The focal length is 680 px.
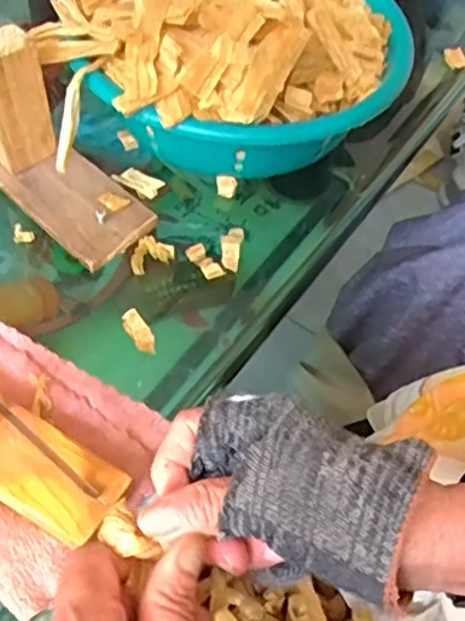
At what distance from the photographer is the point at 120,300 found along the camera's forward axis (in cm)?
79.2

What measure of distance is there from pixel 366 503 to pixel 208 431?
0.071 metres

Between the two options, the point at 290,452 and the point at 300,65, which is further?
the point at 300,65

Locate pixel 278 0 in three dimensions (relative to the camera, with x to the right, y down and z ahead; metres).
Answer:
(0.034, -0.231, 0.520)

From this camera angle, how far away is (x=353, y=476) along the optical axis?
0.843 feet

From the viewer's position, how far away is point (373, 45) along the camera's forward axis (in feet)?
1.768

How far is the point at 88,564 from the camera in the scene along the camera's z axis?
24.9 cm

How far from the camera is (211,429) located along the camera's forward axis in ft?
0.925

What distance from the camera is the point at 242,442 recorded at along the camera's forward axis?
0.281m

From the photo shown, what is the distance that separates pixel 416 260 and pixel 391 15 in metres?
0.256

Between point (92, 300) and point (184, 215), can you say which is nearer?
point (92, 300)

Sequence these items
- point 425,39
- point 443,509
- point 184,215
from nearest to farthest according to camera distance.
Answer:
point 443,509 < point 184,215 < point 425,39

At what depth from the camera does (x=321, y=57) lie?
0.514m

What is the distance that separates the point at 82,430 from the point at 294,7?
0.349 metres

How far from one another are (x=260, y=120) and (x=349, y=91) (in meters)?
0.108

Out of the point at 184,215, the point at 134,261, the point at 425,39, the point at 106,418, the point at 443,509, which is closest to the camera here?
the point at 443,509

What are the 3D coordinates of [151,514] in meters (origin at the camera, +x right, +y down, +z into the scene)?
(-0.032, 0.081, 0.266)

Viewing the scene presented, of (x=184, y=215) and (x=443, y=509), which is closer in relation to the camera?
(x=443, y=509)

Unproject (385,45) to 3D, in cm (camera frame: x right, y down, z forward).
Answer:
(12.1, -20.9, 54.8)

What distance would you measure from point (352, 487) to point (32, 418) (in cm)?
20.4

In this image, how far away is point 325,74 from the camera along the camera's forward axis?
0.522 m

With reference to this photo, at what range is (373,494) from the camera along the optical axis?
0.830 feet

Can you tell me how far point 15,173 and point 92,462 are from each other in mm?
251
